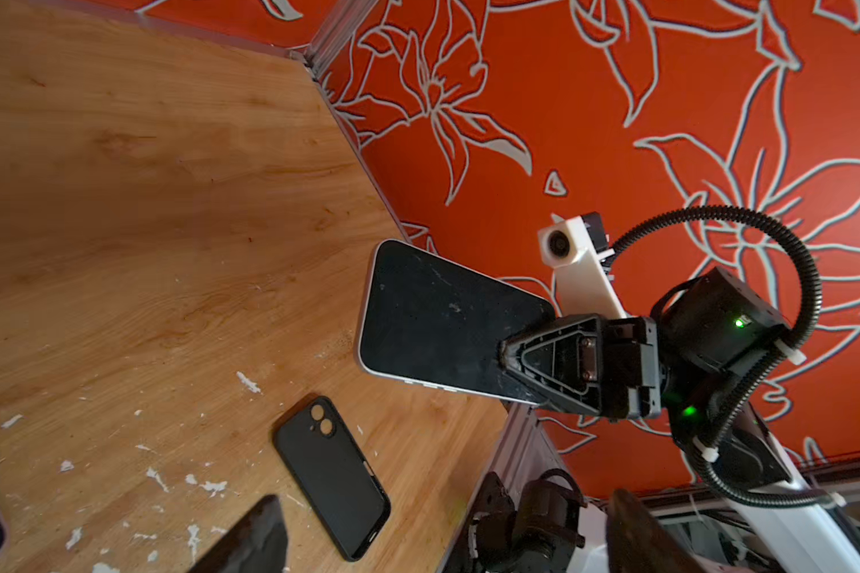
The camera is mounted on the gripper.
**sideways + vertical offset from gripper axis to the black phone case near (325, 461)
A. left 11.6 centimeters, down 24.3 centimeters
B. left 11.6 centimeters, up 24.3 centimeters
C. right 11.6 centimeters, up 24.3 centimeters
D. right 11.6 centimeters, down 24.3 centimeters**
A

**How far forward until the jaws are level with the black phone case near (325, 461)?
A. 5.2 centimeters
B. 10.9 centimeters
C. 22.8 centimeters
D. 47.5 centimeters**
C

